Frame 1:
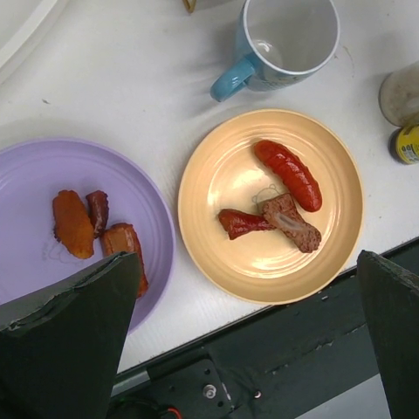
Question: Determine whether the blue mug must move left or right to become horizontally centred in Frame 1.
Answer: left

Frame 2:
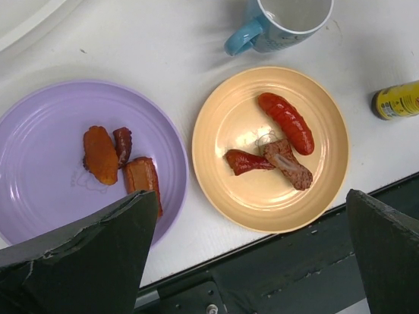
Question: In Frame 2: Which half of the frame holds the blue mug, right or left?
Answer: right

